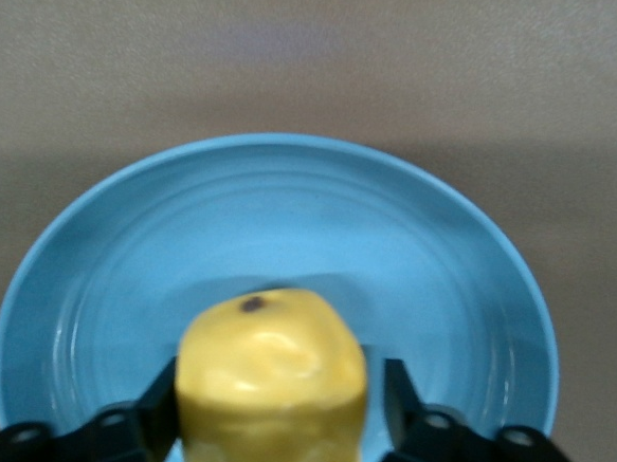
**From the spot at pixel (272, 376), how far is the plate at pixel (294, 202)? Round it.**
about 6cm

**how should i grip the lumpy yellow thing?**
close the jaws gently around its sides so you don't squash or dent it.

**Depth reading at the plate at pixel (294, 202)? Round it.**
about 15cm

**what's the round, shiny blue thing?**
a plate or shallow bowl

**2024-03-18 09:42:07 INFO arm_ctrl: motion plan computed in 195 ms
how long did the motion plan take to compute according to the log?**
195 ms

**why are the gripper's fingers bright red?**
they aren't, they're black

